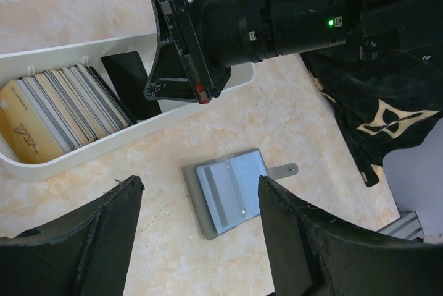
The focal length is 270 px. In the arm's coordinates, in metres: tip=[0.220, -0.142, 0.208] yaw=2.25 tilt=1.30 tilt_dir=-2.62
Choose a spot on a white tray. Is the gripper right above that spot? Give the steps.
White tray: at (33, 168)
Where the gripper would land: (114, 220)
Error right in the picture ≈ -0.088 m
Error up in the picture ≈ 0.029 m
Picture right, in the arm's axes = (cos(yaw), sin(yaw)) = (cos(2.25), sin(2.25)) = (-0.628, 0.778)
Picture up, in the arm's axes = (-sin(yaw), cos(yaw)) = (-0.778, -0.628)
Move = error right × picture right + error up × picture up = -0.088 × (-0.628, 0.778) + 0.029 × (-0.778, -0.628) = (0.033, -0.087) m
Goal = tip + move = (0.220, -0.142) + (0.033, -0.087) = (0.253, -0.229) m
Distance to move = √(0.033² + (-0.087)²) = 0.093 m
Lined up (within 0.02 m)? 0.093 ≥ 0.02, so no
